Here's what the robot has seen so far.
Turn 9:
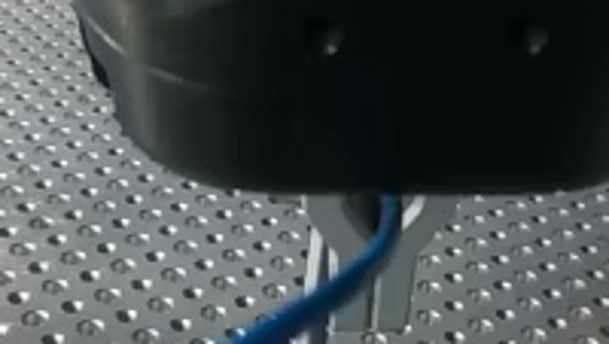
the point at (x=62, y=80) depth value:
505 mm
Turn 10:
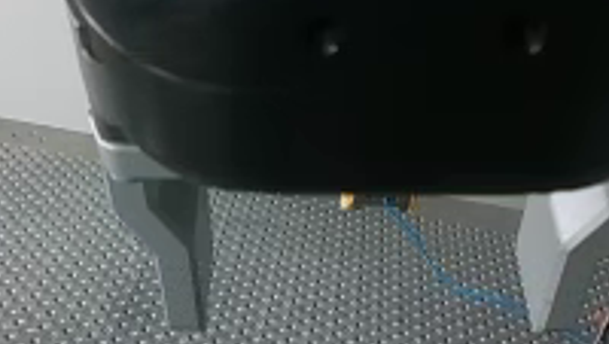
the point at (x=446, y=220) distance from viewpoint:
1019 mm
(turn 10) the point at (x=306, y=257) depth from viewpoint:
904 mm
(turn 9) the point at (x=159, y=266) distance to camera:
360 mm
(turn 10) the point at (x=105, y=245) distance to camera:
867 mm
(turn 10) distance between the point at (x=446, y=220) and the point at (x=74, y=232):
400 mm
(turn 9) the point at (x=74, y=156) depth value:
430 mm
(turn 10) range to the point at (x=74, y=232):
877 mm
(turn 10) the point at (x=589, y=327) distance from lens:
869 mm
